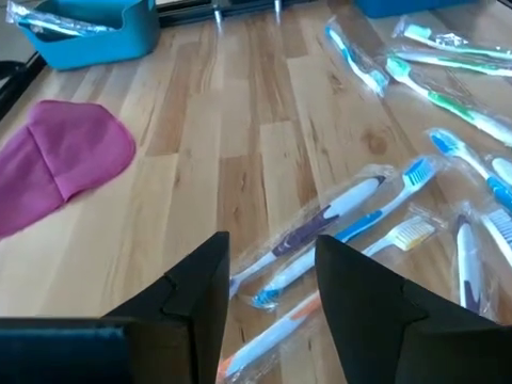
Would a small pan to the right move the magenta cloth at [67, 153] closer to the edge of the picture? Answer: yes
Would the magenta cloth at [67, 153] be cut away before the middle if you cropped the photo bit by bit from its right side? Answer: no
